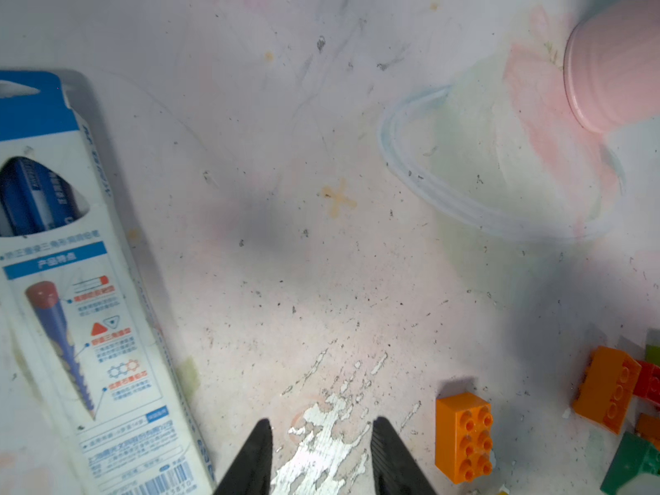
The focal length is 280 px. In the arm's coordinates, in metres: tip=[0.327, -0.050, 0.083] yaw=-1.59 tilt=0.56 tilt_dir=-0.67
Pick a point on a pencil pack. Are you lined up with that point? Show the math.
Pencil pack: pixel (16, 153)
Going straight down, the gripper lands at: (277, 351)
Gap right in the picture ≈ -0.108 m
Gap up in the picture ≈ 0.092 m
Picture right, in the arm's axes = (cos(yaw), sin(yaw)) = (cos(-1.59), sin(-1.59)) = (-0.019, -1.000)
Picture up, in the arm's axes = (-sin(yaw), cos(yaw)) = (1.000, -0.019)
Move = gap right × picture right + gap up × picture up = -0.108 × (-0.019, -1.000) + 0.092 × (1.000, -0.019) = (0.094, 0.106) m
Goal = tip + move = (0.327, -0.050) + (0.094, 0.106) = (0.421, 0.056) m
Distance to move = √(0.094² + 0.106²) = 0.142 m
Lined up (within 0.02 m)? 0.142 ≥ 0.02, so no
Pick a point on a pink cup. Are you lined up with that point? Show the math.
Pink cup: pixel (646, 55)
Going straight down, the gripper lands at: (277, 351)
Gap right in the picture ≈ 0.246 m
Gap up in the picture ≈ 0.182 m
Picture right, in the arm's axes = (cos(yaw), sin(yaw)) = (cos(-1.59), sin(-1.59)) = (-0.019, -1.000)
Picture up, in the arm's axes = (-sin(yaw), cos(yaw)) = (1.000, -0.019)
Move = gap right × picture right + gap up × picture up = 0.246 × (-0.019, -1.000) + 0.182 × (1.000, -0.019) = (0.177, -0.249) m
Goal = tip + move = (0.327, -0.050) + (0.177, -0.249) = (0.504, -0.299) m
Distance to move = √(0.177² + (-0.249)²) = 0.305 m
Lined up (within 0.02 m)? 0.305 ≥ 0.02, so no
